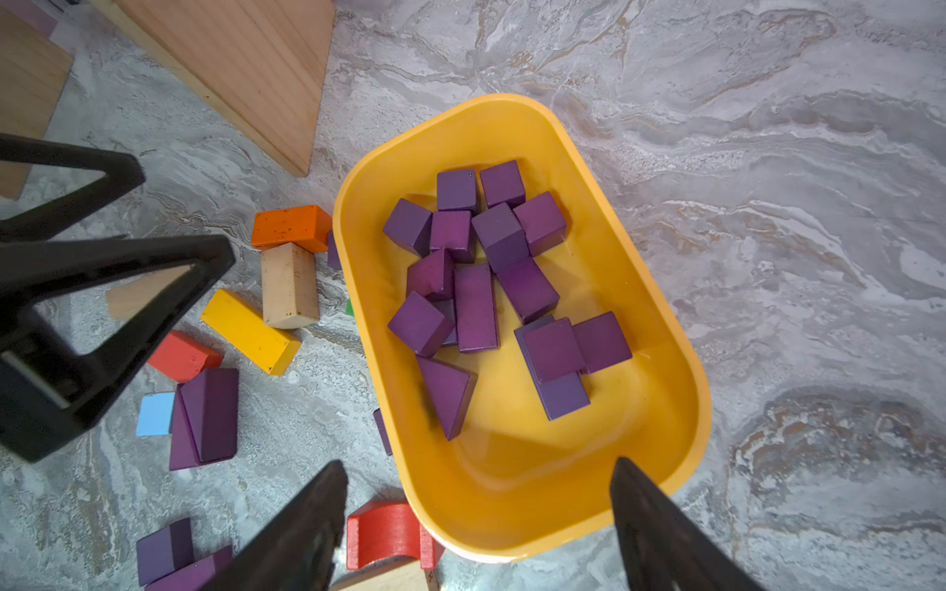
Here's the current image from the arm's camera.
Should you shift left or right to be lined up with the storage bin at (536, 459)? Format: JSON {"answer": "right"}
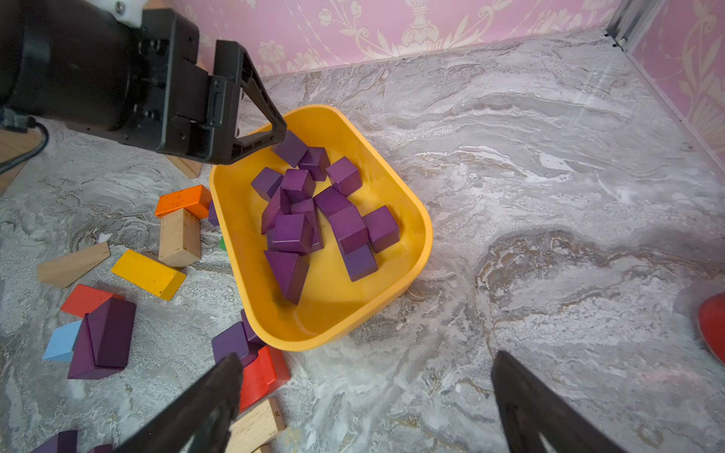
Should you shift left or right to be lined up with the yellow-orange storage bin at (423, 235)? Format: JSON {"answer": "right"}
